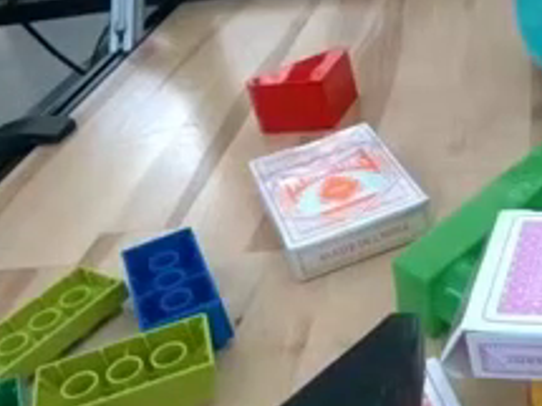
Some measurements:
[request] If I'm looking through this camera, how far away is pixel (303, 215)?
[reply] 36.7 centimeters
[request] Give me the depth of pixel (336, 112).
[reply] 48.2 centimeters
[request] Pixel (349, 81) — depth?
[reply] 49.2 centimeters
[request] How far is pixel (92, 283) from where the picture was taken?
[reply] 37.9 centimeters
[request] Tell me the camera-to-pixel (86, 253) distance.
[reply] 42.3 centimeters
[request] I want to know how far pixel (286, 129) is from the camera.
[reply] 49.0 centimeters
